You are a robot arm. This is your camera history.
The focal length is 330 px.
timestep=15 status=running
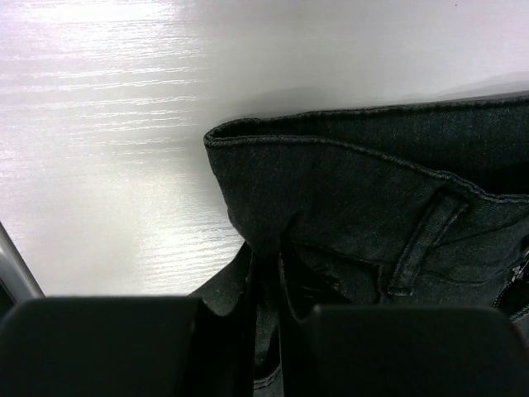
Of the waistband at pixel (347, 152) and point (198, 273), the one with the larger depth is point (198, 273).
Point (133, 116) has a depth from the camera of 11.4 cm.
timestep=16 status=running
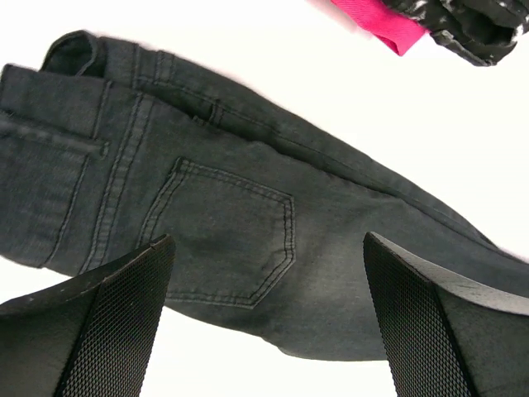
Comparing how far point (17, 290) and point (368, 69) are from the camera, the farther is point (368, 69).
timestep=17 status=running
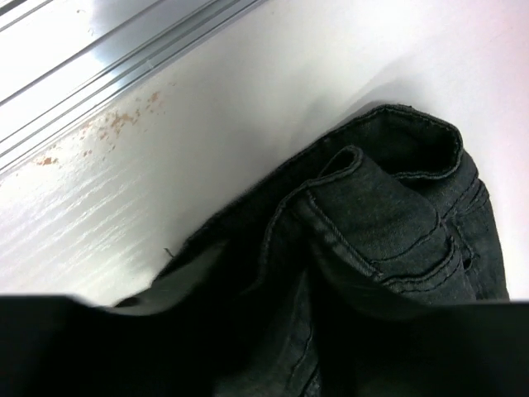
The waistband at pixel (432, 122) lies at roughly 14.8 cm from the camera.
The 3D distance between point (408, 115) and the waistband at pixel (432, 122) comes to 1.1 cm.
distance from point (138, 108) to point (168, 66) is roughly 1.9 cm
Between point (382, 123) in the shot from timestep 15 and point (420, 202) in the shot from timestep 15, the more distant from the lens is point (420, 202) in the shot from timestep 15.
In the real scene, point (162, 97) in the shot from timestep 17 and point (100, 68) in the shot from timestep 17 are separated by 2.2 cm, point to point.
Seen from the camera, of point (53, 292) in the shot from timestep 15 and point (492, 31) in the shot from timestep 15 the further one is point (53, 292) in the shot from timestep 15.
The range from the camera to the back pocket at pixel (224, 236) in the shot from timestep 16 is 27.7 cm.
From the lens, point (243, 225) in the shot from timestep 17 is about 14.4 cm away.
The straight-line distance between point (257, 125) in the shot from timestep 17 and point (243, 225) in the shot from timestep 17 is 4.4 cm.
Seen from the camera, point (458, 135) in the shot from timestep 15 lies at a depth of 13.3 cm.
